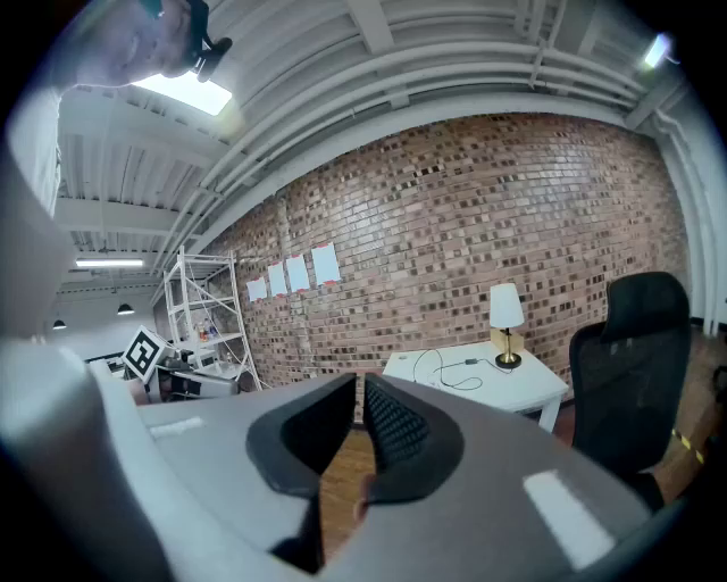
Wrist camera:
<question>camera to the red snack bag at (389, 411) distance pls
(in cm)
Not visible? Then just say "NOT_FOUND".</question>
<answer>NOT_FOUND</answer>
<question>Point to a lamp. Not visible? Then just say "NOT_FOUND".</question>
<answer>(504, 309)</answer>
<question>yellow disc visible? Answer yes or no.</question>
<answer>no</answer>
